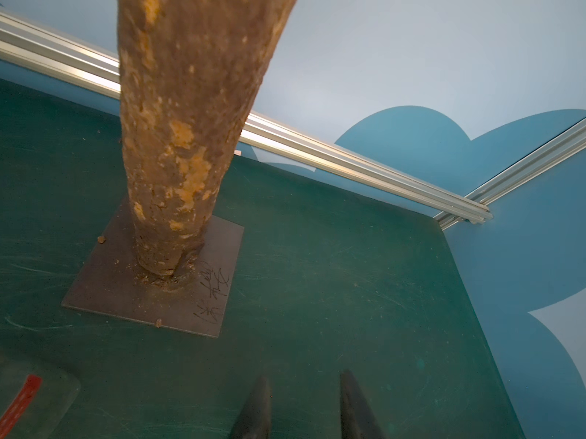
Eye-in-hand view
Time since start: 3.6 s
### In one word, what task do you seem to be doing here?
Unclear

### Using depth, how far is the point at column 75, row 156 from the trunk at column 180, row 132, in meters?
Roughly 0.267 metres in a straight line.

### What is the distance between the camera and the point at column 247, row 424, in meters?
It's 0.070 metres away.

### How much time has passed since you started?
3.6 seconds have passed since the start.

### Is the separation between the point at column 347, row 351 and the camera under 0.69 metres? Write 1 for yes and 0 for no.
1

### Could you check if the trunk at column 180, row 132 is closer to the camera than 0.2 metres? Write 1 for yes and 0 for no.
1

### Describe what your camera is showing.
A rough brown trunk with yellowish patches stands on a flat square plate on a dark green surface, with metal rails and blue panels with cloud-like shapes behind it.

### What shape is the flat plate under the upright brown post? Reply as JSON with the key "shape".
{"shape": "square"}

